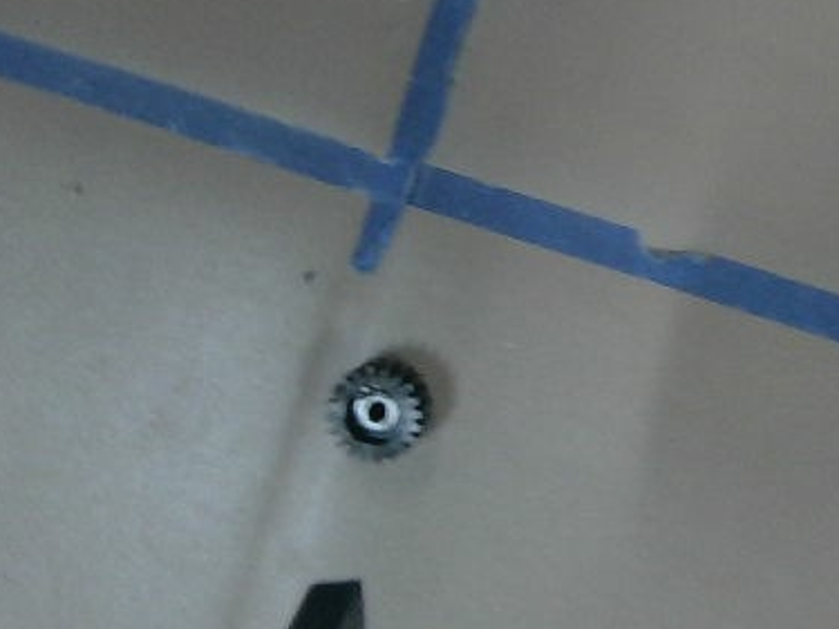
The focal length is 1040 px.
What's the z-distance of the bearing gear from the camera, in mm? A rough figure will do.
Around 234 mm

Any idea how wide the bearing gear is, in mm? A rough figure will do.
Around 24 mm

